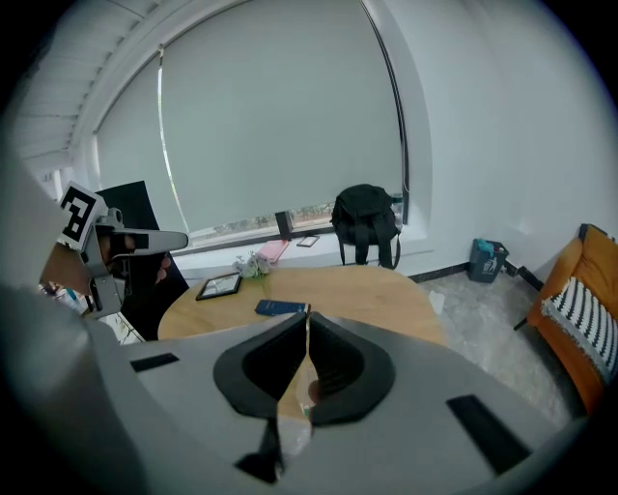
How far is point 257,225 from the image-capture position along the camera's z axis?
3.940 ft

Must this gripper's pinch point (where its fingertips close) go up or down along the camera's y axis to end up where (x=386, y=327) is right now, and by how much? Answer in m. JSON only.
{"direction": "down", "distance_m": 0.152}

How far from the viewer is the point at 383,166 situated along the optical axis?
824mm

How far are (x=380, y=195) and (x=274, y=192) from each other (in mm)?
660

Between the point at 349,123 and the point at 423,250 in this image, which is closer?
the point at 349,123

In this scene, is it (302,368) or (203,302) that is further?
(203,302)

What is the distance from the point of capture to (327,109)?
68.5cm

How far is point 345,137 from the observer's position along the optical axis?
29.88 inches

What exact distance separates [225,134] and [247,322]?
106.7 cm

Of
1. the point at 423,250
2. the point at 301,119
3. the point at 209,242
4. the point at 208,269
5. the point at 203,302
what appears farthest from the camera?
the point at 209,242

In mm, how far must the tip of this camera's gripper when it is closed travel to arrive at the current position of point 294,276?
474

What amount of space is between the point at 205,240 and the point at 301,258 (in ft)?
3.452

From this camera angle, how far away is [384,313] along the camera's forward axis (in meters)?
0.342

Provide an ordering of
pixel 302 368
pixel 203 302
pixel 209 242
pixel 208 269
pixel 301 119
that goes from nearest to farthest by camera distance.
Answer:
pixel 302 368 < pixel 203 302 < pixel 301 119 < pixel 208 269 < pixel 209 242

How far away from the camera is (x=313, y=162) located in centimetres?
83.1

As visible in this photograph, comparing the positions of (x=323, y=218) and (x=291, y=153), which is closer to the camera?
(x=291, y=153)

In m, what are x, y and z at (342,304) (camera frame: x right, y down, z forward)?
(0.097, 0.178, 0.406)

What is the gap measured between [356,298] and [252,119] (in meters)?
1.093

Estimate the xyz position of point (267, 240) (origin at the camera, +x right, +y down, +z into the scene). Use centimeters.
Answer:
(-32.1, -2.6, 111.1)

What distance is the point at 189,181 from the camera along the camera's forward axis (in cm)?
86.5

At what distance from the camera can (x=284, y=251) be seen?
0.935m

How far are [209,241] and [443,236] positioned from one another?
1.902 m

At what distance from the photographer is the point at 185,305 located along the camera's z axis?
479 mm

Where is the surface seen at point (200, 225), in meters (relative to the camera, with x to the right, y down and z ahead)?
(-0.876, -0.143, 1.015)

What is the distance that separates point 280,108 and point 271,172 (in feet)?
1.324

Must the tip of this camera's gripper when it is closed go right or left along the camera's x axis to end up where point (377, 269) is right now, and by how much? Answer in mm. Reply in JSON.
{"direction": "right", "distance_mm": 262}

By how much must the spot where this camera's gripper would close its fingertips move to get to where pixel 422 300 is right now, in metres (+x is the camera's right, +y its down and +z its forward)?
(0.331, 0.109, 0.236)
